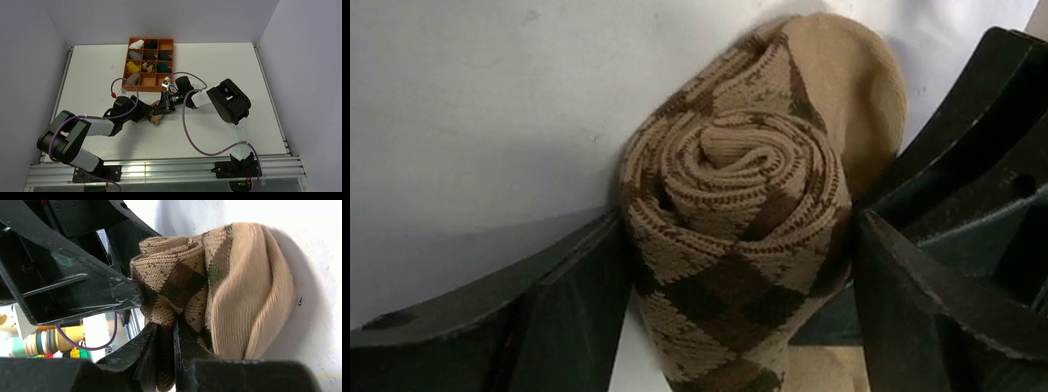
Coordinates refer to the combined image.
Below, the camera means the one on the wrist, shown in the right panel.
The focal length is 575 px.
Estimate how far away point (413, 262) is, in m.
0.113
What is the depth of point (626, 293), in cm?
14.1
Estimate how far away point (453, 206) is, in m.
0.116
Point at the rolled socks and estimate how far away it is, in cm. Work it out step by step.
Location: (737, 221)
Edge pixels: (624, 216), (846, 244)
Apparent size = √((846 - 624)² + (244 - 216)²) = 224 px
Actual size ≈ 5.5 cm
Depth = focal length × actual size / apparent size = 575 × 5.5 / 224 = 14.1 cm
